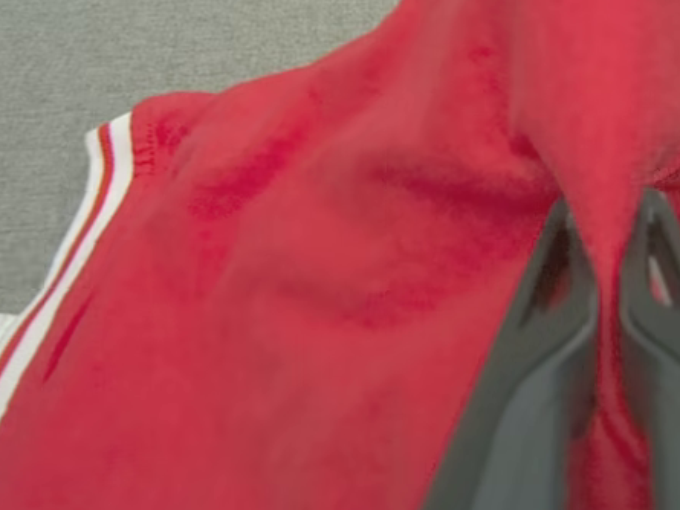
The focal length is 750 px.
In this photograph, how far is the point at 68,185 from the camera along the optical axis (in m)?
0.278

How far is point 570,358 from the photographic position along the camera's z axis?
0.243ft

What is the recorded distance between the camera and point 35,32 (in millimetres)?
333

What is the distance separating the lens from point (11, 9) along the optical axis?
13.64 inches

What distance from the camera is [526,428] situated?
0.068 metres

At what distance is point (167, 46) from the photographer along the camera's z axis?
1.031 ft

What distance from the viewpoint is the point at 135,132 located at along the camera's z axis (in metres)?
0.265

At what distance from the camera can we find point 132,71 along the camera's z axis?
1.012ft
